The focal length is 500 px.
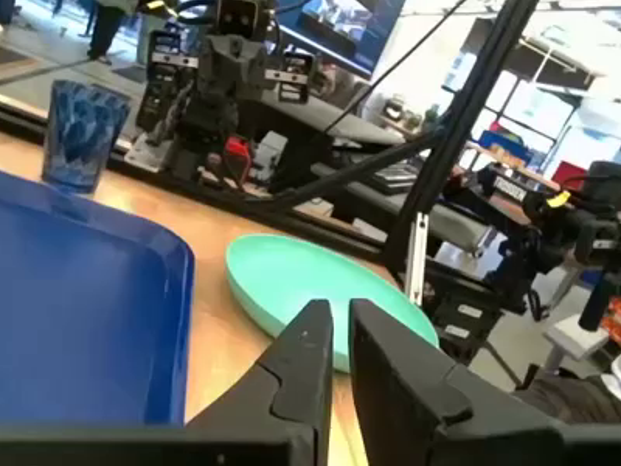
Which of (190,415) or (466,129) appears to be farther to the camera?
(466,129)

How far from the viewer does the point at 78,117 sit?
54.4cm

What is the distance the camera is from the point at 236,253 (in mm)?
551

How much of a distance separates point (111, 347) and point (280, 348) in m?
0.33

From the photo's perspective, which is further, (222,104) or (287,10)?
(287,10)

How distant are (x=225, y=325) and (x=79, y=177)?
27.2 centimetres

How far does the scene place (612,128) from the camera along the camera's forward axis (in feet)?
17.56

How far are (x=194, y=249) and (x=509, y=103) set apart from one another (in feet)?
18.03

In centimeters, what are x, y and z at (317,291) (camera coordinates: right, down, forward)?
(0.7, 7.1, 61.6)

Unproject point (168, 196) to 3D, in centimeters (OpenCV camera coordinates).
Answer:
(-20.1, -5.1, 70.3)

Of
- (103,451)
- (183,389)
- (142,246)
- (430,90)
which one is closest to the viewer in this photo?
(103,451)

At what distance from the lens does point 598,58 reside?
530.4 cm

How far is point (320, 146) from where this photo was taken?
1.05 m

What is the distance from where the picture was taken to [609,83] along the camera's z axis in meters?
5.31

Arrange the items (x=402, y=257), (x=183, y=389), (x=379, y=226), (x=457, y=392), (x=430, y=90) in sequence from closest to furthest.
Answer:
(x=457, y=392) → (x=183, y=389) → (x=402, y=257) → (x=379, y=226) → (x=430, y=90)

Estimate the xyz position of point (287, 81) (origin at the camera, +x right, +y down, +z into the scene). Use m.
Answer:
(-0.027, -0.172, 0.574)

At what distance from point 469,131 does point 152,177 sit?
47.0 centimetres

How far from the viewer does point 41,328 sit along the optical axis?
34.9 centimetres

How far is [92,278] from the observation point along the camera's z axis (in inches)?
17.13

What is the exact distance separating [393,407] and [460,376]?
10mm

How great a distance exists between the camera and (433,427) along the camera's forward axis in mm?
58

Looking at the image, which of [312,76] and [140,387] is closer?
[140,387]

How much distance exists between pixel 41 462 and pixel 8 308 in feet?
1.24
